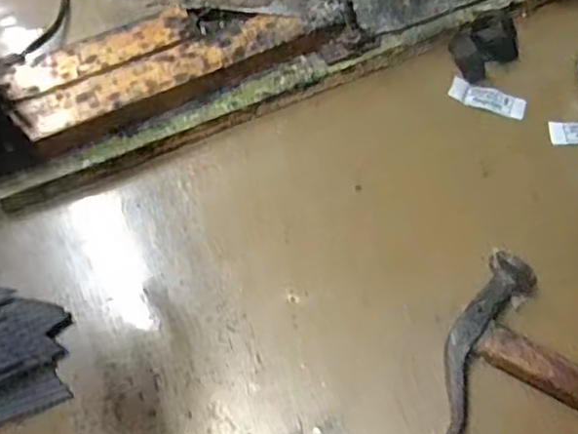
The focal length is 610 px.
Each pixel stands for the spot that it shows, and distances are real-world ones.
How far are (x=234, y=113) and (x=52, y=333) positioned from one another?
0.195 meters

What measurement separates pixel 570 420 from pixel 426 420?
0.085m

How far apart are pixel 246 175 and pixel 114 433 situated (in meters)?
0.191

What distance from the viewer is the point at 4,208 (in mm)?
446

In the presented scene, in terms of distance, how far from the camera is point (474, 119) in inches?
18.40

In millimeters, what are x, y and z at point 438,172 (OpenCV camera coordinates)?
(113, -34, 451)

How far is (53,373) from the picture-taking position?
1.312ft

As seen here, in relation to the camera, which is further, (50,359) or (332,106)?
(332,106)

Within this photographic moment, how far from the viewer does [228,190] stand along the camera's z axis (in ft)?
1.503

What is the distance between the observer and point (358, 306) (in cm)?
40.4

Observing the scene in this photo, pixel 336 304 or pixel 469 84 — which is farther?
pixel 469 84

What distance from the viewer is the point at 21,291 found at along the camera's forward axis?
428mm

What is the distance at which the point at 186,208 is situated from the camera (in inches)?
17.79

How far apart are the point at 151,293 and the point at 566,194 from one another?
30.1cm

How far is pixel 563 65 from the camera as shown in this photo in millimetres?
487

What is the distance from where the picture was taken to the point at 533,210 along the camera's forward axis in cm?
43.0

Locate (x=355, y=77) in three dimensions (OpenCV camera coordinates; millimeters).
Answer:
(54, -113, 489)

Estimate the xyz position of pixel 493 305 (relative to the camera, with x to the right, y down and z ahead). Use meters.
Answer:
(0.128, 0.055, 0.375)

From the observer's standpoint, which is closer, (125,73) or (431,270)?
(431,270)

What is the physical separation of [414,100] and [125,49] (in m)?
0.226

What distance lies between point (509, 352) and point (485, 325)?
21 mm
